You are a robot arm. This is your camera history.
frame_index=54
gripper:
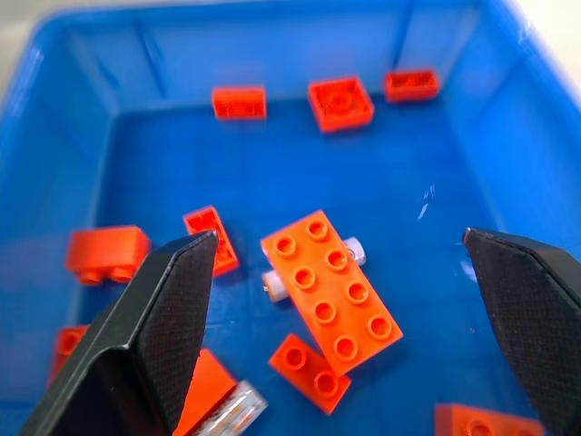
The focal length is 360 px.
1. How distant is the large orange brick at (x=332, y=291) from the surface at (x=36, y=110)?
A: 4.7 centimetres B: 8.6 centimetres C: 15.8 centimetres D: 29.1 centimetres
C
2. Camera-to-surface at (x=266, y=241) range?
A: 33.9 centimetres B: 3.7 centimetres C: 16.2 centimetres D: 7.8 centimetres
C
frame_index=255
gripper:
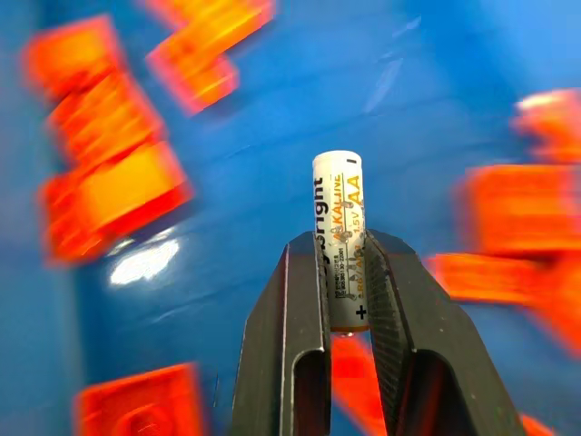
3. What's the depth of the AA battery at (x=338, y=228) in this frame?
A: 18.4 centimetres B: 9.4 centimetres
B
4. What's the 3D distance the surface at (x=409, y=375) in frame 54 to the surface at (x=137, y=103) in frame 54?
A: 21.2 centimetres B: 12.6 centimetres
A
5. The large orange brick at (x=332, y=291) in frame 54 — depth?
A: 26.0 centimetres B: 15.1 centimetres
B
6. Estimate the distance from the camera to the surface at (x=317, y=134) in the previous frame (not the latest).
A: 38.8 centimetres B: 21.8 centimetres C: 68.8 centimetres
B
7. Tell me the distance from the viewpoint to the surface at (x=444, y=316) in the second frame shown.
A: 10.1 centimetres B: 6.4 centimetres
B
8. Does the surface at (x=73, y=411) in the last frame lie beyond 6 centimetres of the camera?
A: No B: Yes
B
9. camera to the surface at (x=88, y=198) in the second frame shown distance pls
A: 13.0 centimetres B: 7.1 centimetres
A
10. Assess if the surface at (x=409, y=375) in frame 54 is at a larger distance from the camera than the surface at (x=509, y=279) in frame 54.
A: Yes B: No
A
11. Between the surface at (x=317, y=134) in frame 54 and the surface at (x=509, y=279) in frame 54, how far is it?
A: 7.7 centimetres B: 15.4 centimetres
B
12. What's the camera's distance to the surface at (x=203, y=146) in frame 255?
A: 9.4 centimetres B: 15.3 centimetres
B
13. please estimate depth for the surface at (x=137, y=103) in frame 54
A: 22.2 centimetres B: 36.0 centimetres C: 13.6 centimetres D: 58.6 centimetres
A
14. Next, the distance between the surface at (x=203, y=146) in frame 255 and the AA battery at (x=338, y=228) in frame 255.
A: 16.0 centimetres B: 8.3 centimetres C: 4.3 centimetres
B
